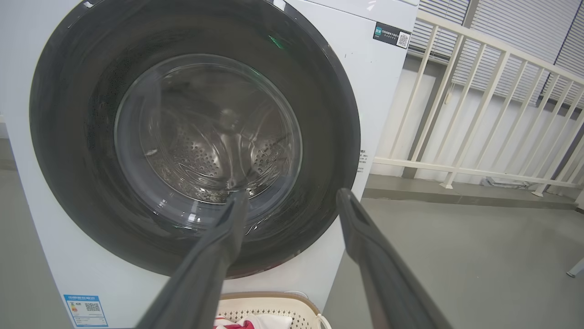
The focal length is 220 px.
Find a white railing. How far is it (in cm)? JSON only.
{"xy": [443, 23], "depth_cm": 115.9}
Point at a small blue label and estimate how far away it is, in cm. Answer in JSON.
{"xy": [84, 305], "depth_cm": 44.6}
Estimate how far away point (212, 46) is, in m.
0.300
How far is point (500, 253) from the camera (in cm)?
111.4
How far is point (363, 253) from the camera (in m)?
0.067
